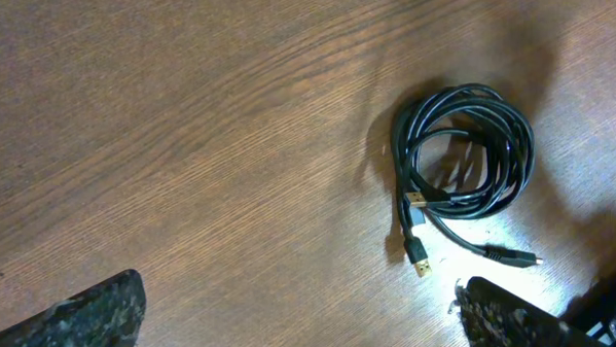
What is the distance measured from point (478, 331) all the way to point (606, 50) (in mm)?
404

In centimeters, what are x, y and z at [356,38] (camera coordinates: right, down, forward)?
(4.2, -11.6, 28.7)

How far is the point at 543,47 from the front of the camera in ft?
1.070

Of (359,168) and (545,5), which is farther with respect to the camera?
(545,5)

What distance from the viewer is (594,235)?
1.106 ft

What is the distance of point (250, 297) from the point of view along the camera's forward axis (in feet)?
0.872

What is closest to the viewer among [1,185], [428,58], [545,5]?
[1,185]

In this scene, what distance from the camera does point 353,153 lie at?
0.934 ft

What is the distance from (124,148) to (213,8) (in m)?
0.128

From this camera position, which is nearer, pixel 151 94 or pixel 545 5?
pixel 151 94

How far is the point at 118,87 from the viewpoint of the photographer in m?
0.248

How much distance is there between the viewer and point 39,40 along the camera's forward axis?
0.782 feet

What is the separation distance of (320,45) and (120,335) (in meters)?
0.253

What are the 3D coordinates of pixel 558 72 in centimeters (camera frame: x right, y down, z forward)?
(25.1, -10.1, 33.0)

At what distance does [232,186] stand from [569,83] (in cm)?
34.5

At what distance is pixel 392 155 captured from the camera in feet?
0.958

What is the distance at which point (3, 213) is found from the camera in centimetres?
23.2
